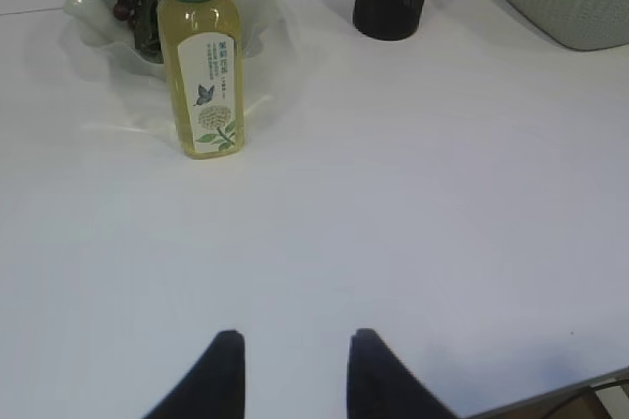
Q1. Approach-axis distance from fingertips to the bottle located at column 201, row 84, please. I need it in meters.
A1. 0.337 m.

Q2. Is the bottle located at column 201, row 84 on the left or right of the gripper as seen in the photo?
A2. Left.

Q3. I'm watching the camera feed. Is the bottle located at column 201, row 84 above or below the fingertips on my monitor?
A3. Above.

